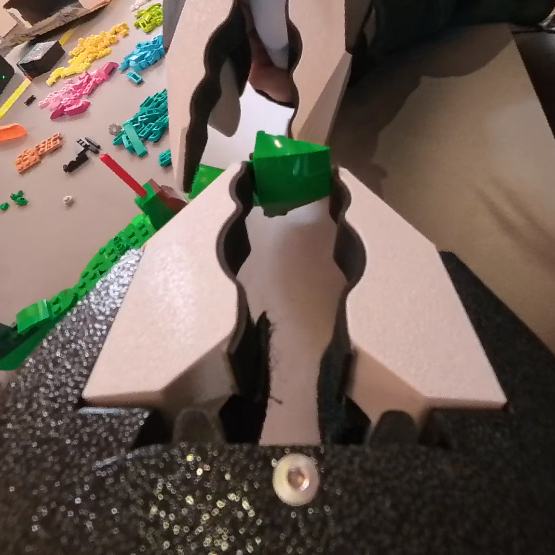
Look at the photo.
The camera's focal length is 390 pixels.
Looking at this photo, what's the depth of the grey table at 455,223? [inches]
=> about 7.0 inches
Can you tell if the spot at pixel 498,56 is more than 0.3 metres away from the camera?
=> nope
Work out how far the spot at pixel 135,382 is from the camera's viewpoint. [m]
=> about 0.070 metres
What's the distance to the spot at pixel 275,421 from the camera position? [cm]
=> about 17.2 centimetres
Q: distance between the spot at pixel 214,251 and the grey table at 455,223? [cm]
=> about 13.1 centimetres
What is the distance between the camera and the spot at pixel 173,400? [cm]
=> about 6.9 centimetres
